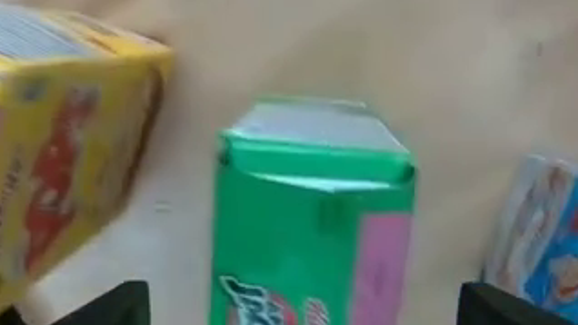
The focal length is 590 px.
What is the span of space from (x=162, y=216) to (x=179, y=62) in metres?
0.062

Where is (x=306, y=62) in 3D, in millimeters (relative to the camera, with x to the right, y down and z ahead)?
(6, -38, 229)

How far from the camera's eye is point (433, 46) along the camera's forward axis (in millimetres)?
226

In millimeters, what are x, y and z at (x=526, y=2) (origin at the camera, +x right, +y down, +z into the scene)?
(85, -57, 222)

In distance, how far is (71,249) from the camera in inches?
7.45

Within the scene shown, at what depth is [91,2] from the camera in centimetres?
22.7

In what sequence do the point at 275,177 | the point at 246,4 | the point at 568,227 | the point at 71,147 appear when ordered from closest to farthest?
the point at 275,177
the point at 71,147
the point at 568,227
the point at 246,4

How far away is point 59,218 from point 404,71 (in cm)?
13.5

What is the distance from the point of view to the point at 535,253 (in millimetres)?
197

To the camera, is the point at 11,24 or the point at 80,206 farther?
the point at 80,206

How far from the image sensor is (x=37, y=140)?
139 mm

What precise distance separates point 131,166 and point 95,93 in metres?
0.068

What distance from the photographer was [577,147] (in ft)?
0.757

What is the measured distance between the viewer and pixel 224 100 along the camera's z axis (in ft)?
0.761

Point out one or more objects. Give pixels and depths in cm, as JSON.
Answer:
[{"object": "green box", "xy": [306, 309], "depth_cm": 11.3}]

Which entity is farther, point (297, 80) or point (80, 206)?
point (297, 80)

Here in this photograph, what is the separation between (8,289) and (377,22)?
0.156m

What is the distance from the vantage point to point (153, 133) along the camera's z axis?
23.5 centimetres
